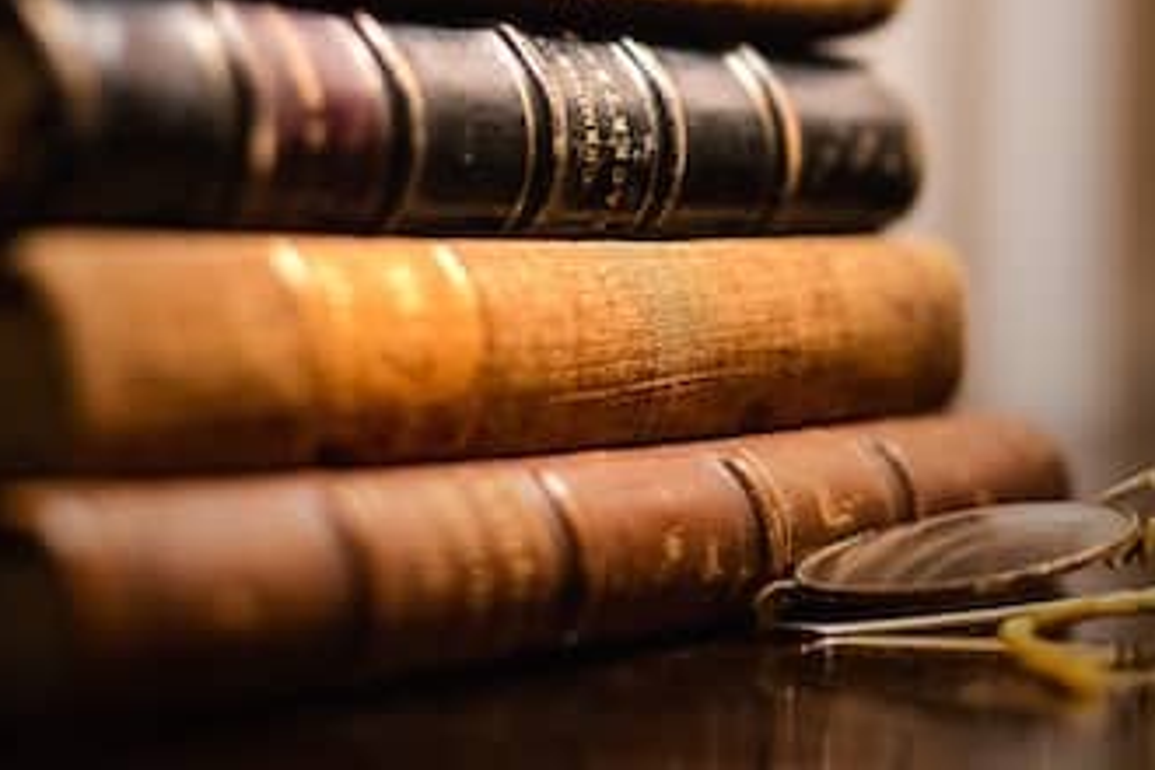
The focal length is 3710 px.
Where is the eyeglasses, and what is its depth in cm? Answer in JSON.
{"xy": [1128, 530], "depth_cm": 52.9}
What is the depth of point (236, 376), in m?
0.456
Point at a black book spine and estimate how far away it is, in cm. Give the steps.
Pixel: (439, 124)
Endpoints: (54, 110), (915, 152)
Span in pixels = √((915 − 54)² + (152 − 110)²) = 862 px
Physical span ≈ 11.5 cm
Depth = focal length × physical span / span in pixels = 3710 × 11.5 / 862 = 49.5 cm
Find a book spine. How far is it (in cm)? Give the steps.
Pixel: (477, 551)
Endpoints: (68, 603), (1055, 467)
Span in pixels = √((1055 − 68)² + (603 − 467)²) = 996 px
Physical span ≈ 12.8 cm
Depth = focal length × physical span / span in pixels = 3710 × 12.8 / 996 = 47.7 cm
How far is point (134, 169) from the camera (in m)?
0.449
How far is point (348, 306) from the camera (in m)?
0.473
